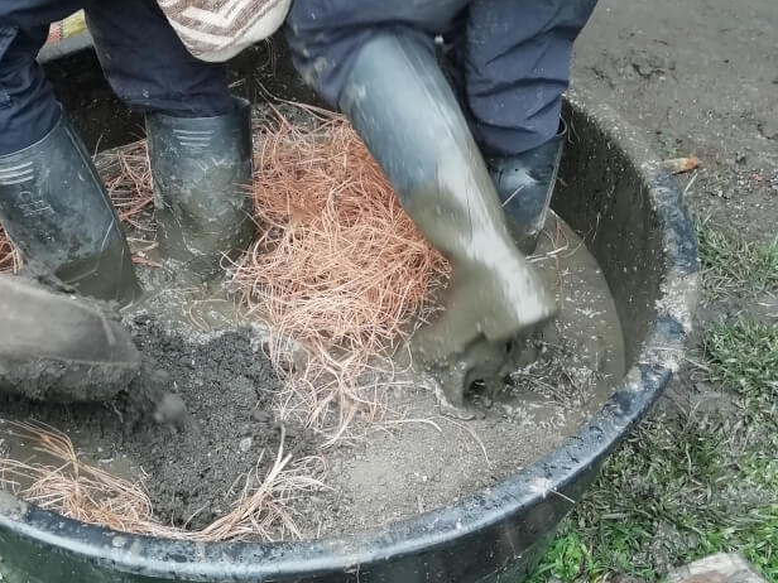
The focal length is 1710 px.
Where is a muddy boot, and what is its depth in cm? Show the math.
Location: (447, 213)
Endpoints: (382, 37), (507, 372)
Size in the image = sqrt((507 - 382)^2 + (372 - 37)^2) = 358 px
Physical size ≈ 34.4 cm
Depth = focal length * physical size / size in the image = 1710 * 34.4 / 358 = 164.3 cm
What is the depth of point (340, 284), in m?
2.059
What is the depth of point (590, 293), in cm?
203.8
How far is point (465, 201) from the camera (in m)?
1.622
